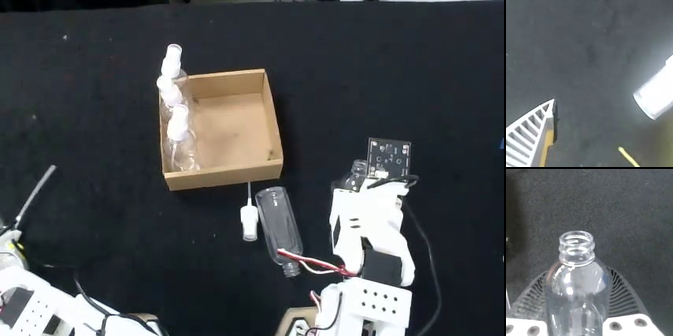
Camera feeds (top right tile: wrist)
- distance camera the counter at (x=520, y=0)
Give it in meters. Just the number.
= 0.251
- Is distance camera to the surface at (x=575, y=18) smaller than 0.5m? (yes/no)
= yes
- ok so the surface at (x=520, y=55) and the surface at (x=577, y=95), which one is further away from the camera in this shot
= surface at (x=520, y=55)
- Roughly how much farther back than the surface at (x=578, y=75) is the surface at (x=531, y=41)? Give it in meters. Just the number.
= 0.035
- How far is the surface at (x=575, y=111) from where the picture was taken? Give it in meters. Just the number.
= 0.187
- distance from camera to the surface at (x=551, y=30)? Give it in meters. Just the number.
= 0.220
